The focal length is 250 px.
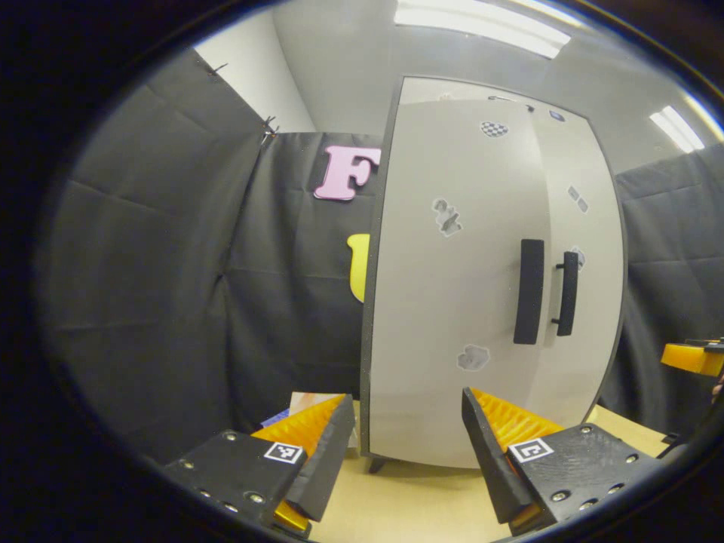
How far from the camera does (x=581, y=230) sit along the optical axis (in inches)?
10.62

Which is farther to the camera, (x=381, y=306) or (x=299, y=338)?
(x=299, y=338)

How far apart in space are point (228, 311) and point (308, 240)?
0.46 metres

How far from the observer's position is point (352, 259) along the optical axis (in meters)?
0.98

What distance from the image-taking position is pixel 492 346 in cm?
26.3

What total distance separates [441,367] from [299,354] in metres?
0.75

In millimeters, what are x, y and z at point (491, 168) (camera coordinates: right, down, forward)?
(187, -179, 292)

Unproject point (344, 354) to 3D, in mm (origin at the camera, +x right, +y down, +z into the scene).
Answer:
(-82, 386, 937)

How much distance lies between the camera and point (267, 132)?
105.1cm

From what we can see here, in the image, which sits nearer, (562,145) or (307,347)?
(562,145)

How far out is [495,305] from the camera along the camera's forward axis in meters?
0.27

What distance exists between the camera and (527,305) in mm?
212

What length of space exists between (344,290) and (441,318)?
68.7cm

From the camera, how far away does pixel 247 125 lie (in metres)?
0.87

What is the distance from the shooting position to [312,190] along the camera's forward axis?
39.71 inches

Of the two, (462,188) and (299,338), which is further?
(299,338)

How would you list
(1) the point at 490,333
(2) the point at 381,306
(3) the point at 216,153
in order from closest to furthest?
1. (1) the point at 490,333
2. (2) the point at 381,306
3. (3) the point at 216,153

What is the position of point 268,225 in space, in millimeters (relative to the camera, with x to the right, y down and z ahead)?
(-403, -216, 954)

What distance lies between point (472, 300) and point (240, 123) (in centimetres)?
121.7

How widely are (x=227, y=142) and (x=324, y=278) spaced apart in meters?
0.81

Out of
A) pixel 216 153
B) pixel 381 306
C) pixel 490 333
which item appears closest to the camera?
pixel 490 333

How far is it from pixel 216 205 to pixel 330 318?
2.270ft

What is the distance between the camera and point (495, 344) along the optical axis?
0.857 feet
